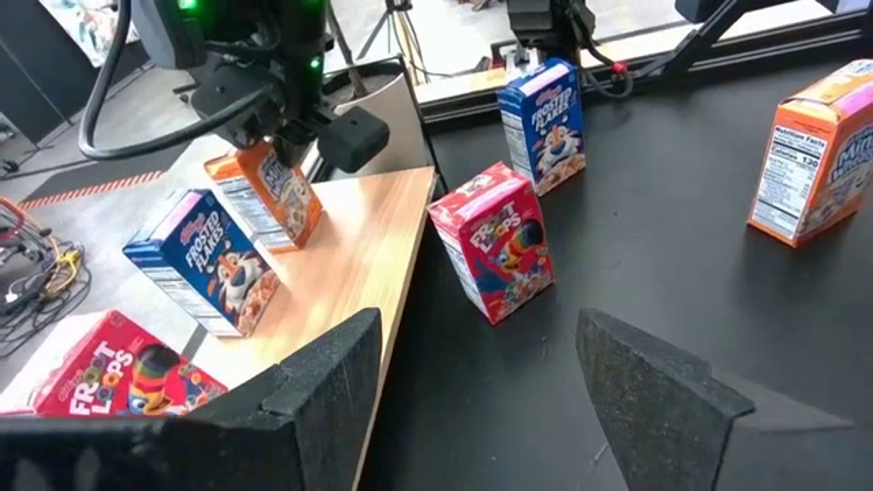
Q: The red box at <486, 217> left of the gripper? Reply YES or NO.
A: NO.
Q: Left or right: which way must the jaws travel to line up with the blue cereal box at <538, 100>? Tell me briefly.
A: Looks like right.
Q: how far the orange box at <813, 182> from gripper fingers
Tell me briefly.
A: I'd put it at 338 mm.
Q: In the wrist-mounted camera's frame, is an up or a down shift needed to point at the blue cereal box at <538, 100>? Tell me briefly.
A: Camera frame says up.
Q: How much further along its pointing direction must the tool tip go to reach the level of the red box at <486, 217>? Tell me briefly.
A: Roughly 218 mm ahead of the tips.
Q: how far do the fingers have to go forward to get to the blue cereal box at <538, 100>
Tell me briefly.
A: Looks like 355 mm.
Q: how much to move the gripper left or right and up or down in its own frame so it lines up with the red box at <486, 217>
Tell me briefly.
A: You'd move 23 mm right and 34 mm down.
